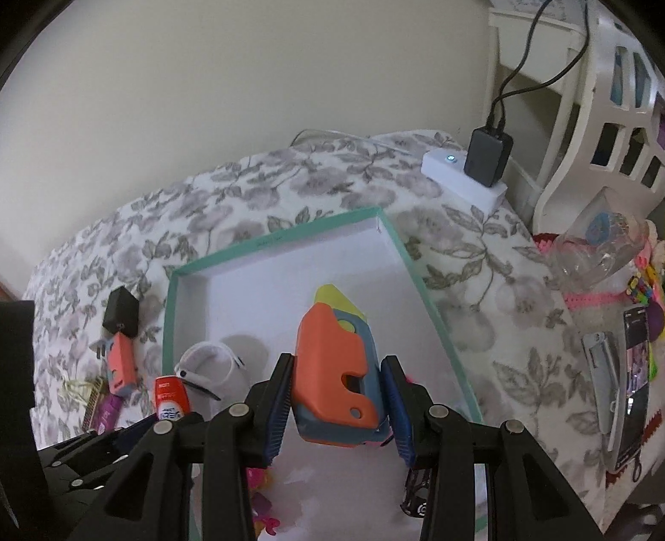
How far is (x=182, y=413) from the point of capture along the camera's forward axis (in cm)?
13.5

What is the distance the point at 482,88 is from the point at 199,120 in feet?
1.686

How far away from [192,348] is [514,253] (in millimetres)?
330

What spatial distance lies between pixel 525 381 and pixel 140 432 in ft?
0.959

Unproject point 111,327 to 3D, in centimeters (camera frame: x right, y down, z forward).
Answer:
(-24.5, 5.6, 20.9)

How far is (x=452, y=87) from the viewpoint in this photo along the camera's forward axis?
13.86 inches

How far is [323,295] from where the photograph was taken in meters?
0.129

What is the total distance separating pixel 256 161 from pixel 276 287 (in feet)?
0.853

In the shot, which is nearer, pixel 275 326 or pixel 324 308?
pixel 324 308

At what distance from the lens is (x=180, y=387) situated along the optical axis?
0.488ft

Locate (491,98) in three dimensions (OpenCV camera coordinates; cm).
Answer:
(29.6, -33.3, 34.9)

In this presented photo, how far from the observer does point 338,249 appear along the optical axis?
0.259m

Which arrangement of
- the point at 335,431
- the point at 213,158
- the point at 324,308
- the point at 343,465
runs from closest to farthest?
the point at 335,431
the point at 324,308
the point at 343,465
the point at 213,158

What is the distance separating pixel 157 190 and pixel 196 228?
21.8 centimetres

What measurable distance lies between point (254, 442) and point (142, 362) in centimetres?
23.9

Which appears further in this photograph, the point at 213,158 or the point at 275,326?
the point at 213,158

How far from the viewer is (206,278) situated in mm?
258

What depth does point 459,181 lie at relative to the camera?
28.3 cm

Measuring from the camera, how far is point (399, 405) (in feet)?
0.265

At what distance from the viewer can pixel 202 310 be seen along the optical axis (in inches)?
9.36

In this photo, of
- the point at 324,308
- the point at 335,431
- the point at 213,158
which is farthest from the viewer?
the point at 213,158

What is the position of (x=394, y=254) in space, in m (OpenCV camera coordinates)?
(0.058, -0.015, 0.241)

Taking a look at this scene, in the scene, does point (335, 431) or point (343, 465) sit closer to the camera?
point (335, 431)
